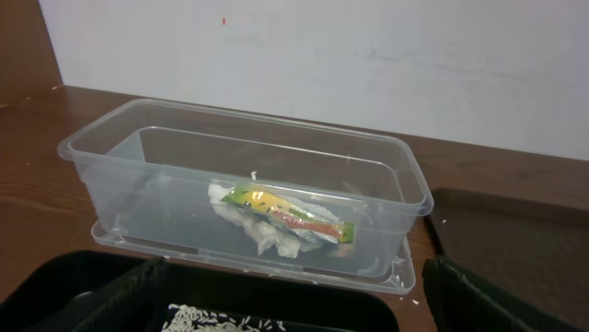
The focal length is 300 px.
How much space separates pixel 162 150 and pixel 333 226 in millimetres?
244

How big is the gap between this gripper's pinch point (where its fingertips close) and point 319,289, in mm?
158

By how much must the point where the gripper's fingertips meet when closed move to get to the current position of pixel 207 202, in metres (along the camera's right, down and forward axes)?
(-0.079, -0.002, 0.171)

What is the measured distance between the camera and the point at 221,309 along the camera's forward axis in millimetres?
253

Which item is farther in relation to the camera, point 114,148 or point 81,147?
point 114,148

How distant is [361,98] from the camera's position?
1.932ft

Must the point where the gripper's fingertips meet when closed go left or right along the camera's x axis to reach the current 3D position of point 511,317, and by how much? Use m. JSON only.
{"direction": "right", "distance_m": 0.044}

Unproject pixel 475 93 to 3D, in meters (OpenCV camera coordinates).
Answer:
(0.339, -0.139, 0.563)

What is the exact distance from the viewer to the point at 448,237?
363 millimetres

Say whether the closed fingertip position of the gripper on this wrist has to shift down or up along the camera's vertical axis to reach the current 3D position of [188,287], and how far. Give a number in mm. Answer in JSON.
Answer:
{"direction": "down", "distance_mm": 66}

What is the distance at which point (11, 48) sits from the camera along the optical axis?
1.728ft

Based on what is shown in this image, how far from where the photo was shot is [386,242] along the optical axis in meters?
0.272

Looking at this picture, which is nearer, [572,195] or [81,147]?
[81,147]

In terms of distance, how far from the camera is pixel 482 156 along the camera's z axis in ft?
1.862

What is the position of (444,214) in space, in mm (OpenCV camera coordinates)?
(199, 64, 401)

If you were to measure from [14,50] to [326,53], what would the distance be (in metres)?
0.561

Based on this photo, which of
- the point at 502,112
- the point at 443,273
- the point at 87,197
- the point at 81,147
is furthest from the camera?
the point at 502,112

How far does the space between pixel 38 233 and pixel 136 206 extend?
12.5cm

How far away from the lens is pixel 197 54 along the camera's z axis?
57.7 cm

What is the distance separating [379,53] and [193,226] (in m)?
0.445

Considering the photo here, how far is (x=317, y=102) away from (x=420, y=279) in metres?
0.393

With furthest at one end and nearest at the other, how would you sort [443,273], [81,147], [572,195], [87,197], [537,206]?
[572,195] > [537,206] > [87,197] > [81,147] > [443,273]

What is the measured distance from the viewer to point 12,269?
0.267 m

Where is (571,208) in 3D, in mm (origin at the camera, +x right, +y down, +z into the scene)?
(412, 63, 444)

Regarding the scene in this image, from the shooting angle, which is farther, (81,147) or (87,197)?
(87,197)

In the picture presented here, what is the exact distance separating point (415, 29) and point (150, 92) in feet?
1.754

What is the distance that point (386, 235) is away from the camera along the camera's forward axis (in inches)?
10.49
